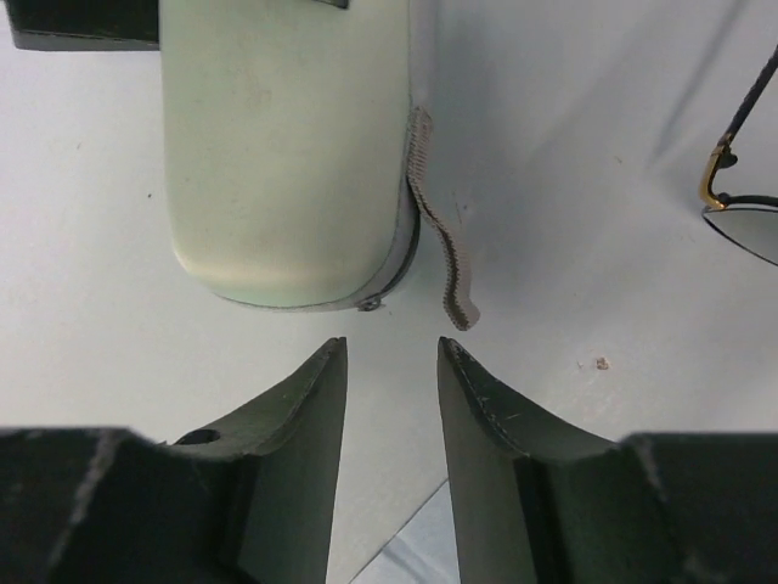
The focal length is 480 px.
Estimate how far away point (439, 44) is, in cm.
16.9
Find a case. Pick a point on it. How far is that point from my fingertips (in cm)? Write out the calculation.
Where the fingertips would meet: pixel (390, 349), depth: about 14.9 cm
Case: pixel (292, 146), depth: about 13.5 cm
Forward = object depth - fingertip depth = 13.5 - 14.9 = -1.4 cm
Right of the fingertips: about -2.8 cm
Down from the fingertips: about -5.9 cm
Total distance = sqrt(forward^2 + right^2 + down^2) = sqrt((-1.4)^2 + (-2.8)^2 + (-5.9)^2) = 6.7 cm
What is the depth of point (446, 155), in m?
0.170
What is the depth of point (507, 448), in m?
0.067
